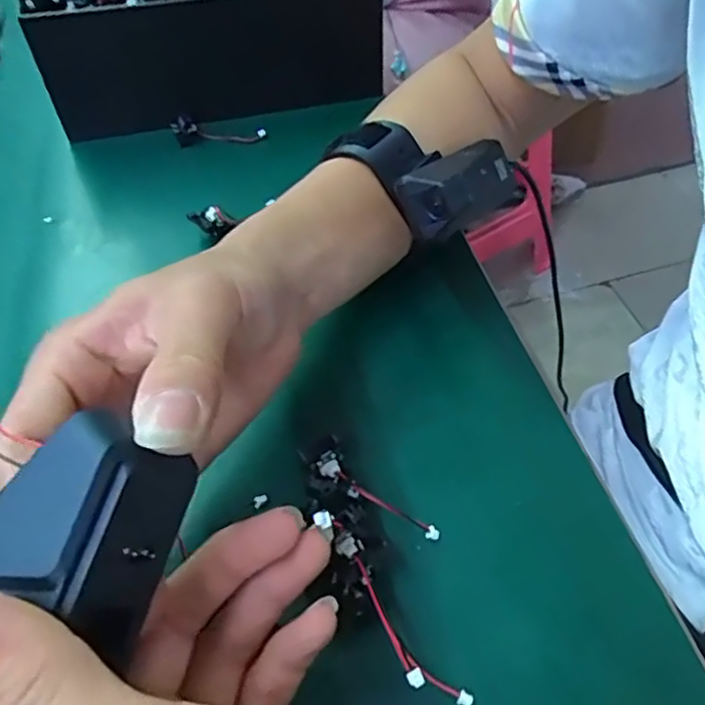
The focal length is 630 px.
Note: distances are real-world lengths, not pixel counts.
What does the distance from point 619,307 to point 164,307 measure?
4.078ft

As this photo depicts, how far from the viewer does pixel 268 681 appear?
191 millimetres

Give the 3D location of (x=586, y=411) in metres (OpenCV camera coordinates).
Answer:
(0.161, 0.040, 0.432)

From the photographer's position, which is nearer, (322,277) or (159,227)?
(322,277)

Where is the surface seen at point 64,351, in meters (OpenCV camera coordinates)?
(-0.088, -0.001, 0.199)

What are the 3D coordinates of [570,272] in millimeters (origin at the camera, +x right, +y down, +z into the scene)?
(459, -169, 1308)

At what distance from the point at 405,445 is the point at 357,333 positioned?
6.1 cm

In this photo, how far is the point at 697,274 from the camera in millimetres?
316

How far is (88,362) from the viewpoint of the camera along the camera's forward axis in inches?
7.97

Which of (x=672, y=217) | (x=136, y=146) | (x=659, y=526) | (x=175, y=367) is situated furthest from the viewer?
(x=672, y=217)

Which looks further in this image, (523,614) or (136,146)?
(136,146)

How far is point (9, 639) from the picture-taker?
0.429ft

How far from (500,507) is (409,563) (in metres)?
0.043

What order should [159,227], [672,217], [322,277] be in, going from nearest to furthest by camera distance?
[322,277], [159,227], [672,217]

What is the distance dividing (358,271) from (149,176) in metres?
0.217

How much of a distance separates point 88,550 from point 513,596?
162 mm

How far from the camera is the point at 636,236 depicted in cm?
136.5

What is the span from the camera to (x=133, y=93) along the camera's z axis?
0.423 meters

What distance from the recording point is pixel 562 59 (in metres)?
0.292

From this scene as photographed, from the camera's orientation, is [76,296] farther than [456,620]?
Yes

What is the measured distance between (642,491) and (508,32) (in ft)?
0.854

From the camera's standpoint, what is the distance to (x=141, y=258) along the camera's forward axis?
37.8cm

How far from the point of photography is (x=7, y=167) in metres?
0.430
